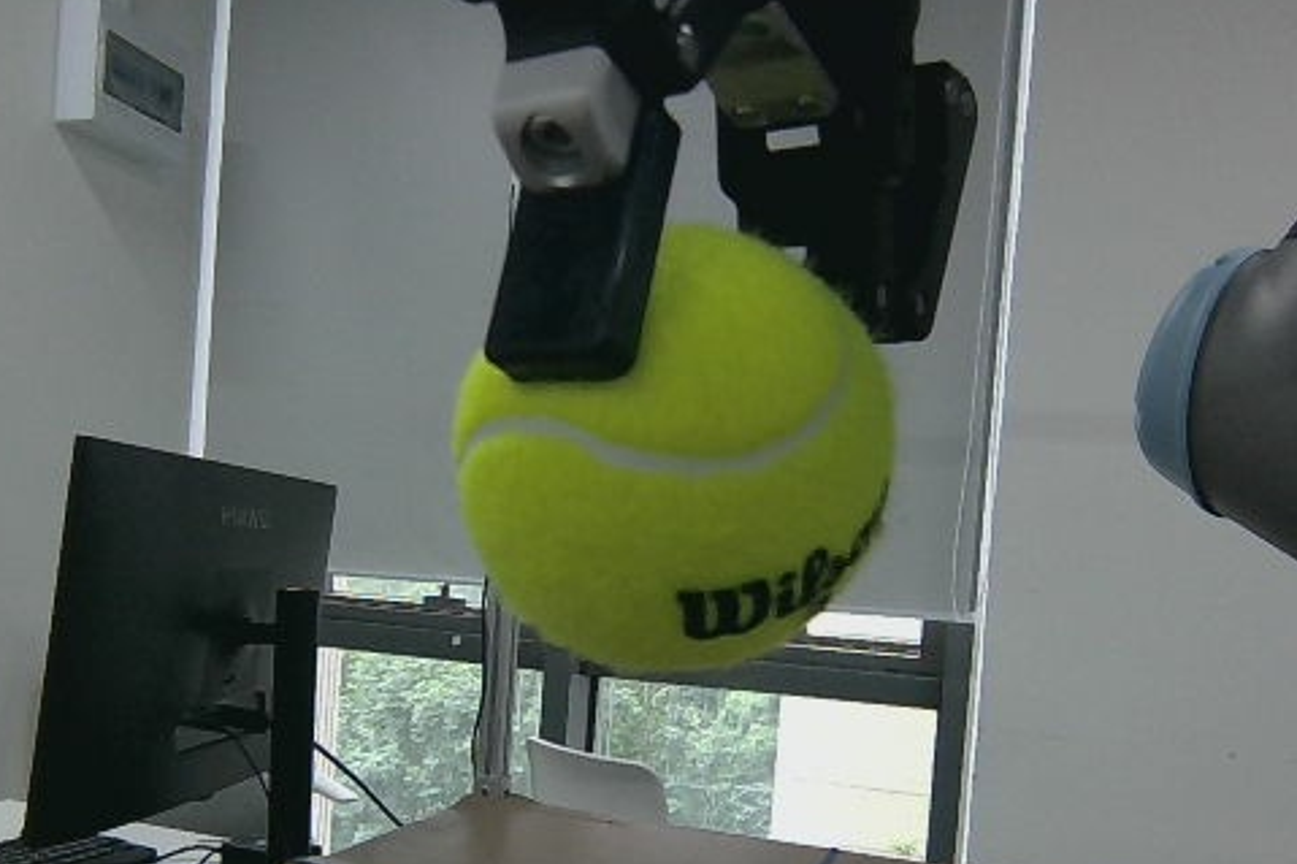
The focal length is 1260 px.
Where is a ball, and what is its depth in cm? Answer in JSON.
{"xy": [667, 513], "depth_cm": 17.6}
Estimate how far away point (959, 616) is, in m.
2.392
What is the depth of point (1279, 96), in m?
2.159
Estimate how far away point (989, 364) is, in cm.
235.1
